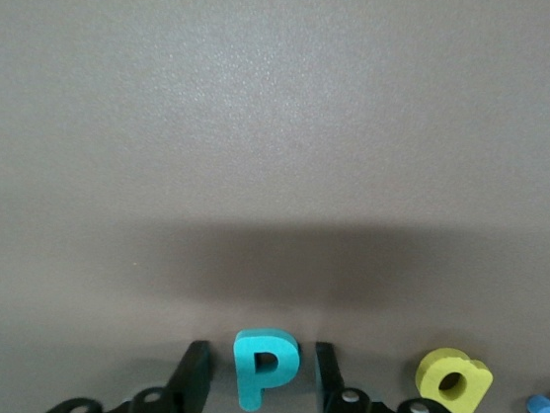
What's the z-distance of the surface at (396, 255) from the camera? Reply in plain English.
That's 0.146 meters.

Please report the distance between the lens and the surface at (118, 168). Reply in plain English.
It's about 0.148 meters away.

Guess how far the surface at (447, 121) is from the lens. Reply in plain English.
Looks like 0.140 meters.

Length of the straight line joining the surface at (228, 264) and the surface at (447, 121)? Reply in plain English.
0.099 meters

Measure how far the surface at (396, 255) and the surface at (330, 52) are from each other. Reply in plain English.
Just about 0.080 meters.

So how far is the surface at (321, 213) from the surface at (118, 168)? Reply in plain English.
Around 0.079 meters, point to point.

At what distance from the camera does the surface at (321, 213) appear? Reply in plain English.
It's 0.146 meters away.

